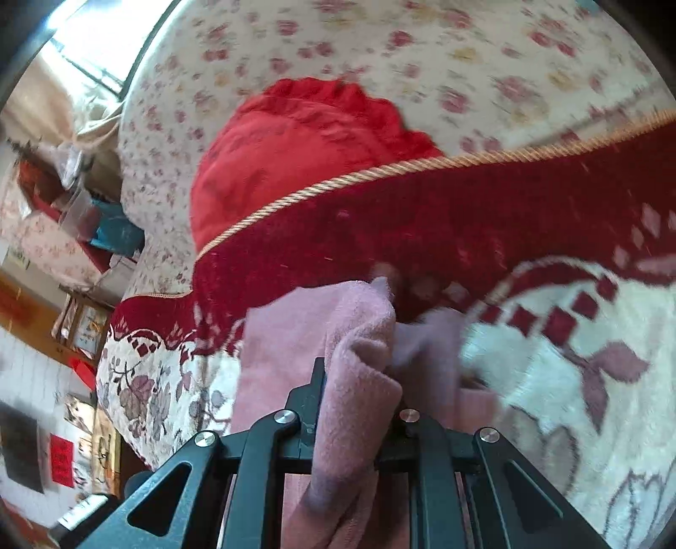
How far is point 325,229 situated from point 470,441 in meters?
0.174

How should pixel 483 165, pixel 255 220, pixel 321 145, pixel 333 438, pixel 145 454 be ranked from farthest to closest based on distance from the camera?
pixel 145 454 > pixel 255 220 > pixel 321 145 > pixel 483 165 > pixel 333 438

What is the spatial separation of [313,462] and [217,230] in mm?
280

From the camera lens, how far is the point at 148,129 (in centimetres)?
35.8

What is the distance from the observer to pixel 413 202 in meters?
0.178

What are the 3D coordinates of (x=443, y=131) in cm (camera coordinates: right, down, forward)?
(9.6, -15.4, 19.2)

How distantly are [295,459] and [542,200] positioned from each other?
0.233m

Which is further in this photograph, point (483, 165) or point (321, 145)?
point (321, 145)

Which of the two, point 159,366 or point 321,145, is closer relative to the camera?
point 321,145

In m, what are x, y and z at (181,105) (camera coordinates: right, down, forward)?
(-0.276, -0.334, 0.296)

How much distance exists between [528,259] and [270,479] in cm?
20.9

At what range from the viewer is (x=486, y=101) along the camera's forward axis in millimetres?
156

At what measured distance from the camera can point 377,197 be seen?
0.601ft

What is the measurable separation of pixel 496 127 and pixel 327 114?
0.508ft

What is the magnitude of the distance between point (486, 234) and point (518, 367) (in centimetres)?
10.0

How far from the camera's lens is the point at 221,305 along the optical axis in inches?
11.24

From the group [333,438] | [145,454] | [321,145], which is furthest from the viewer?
[145,454]

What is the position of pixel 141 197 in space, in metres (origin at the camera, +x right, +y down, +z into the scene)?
(-0.590, -0.298, 0.564)

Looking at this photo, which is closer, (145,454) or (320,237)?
(320,237)

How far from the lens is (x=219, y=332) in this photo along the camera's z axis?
297mm

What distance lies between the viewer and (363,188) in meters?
0.185

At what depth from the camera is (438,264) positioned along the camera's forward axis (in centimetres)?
18.3

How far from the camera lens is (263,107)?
0.683ft
